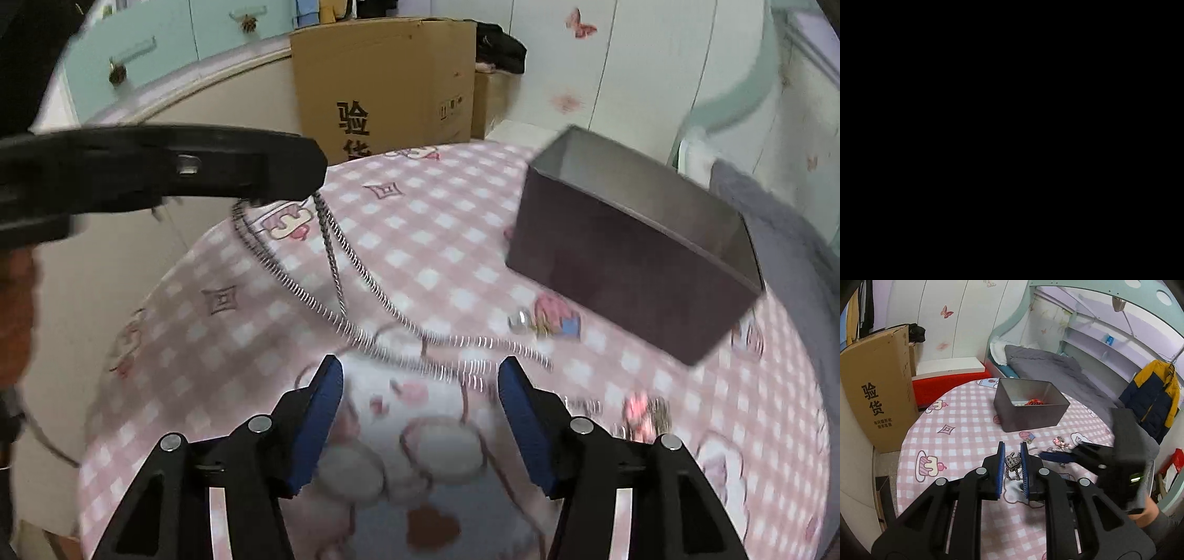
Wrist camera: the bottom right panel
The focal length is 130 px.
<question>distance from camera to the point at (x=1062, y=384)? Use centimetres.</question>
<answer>104.5 cm</answer>
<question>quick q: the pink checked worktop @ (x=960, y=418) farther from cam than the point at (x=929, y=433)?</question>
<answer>Yes</answer>
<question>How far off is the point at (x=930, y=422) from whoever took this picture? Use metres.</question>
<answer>0.220 m</answer>
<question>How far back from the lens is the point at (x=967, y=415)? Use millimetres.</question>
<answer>263 mm</answer>
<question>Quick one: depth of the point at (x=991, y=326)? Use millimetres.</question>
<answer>1181 mm</answer>
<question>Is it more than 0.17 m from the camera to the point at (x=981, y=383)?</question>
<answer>Yes</answer>
